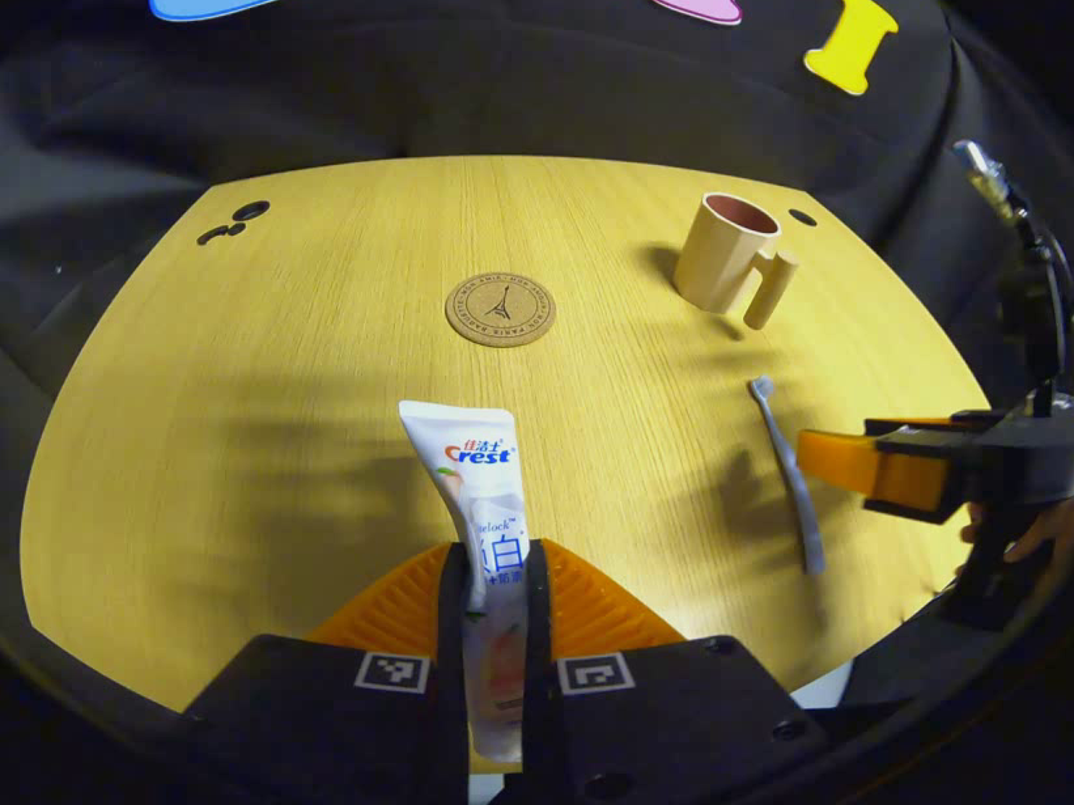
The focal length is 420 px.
### As the camera sees it, on which side, right or left, is the beige cup free to be touched without a sideways swipe also catching the toothpaste?
right

### Is the beige cup lost if only the right half of the frame is kept?
no

### Suppose one were moved onto the camera's line of sight to the other, both keeping their distances. Which of the toothpaste or the beige cup would do the blocking?
the toothpaste

